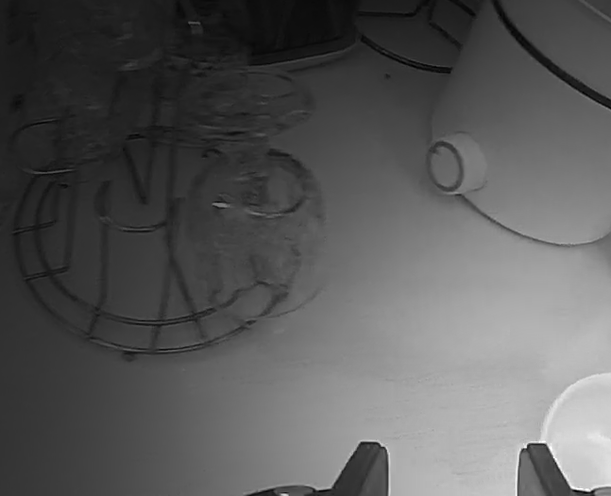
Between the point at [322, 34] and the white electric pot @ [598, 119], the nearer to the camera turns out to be the white electric pot @ [598, 119].
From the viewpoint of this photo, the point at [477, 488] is 355 millimeters away.
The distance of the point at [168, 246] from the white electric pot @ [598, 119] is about 259 millimeters.
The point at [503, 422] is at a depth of 383 millimeters.
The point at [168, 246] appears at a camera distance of 409 millimeters.
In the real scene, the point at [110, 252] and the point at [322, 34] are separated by 235 millimeters, point to point.
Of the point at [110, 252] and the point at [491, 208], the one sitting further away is the point at [491, 208].
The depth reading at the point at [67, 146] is 357 millimeters.
